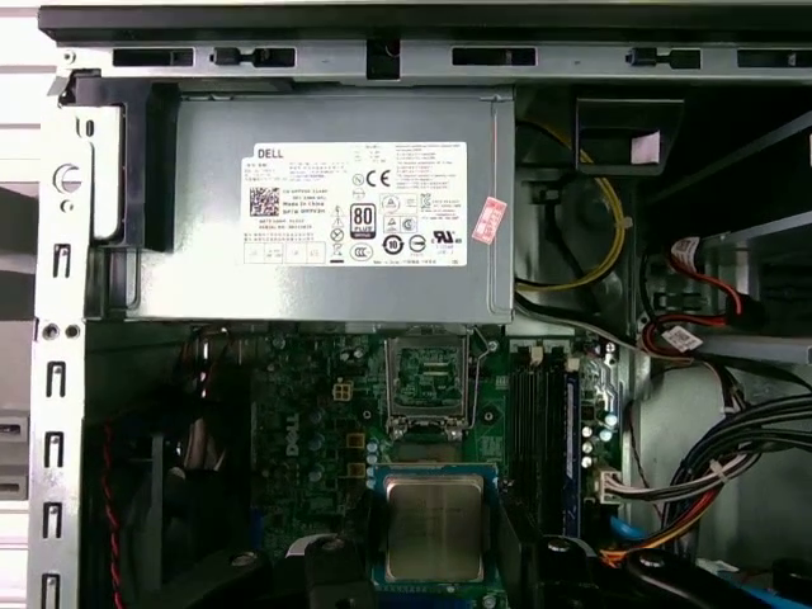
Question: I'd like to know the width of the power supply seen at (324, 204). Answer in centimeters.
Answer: 7.8 centimeters

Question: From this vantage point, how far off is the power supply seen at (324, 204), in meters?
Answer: 0.172 meters

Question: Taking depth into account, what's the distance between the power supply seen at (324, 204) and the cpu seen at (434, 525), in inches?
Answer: 4.3 inches

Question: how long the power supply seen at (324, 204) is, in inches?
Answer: 4.5 inches

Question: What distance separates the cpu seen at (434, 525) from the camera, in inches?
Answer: 5.9 inches

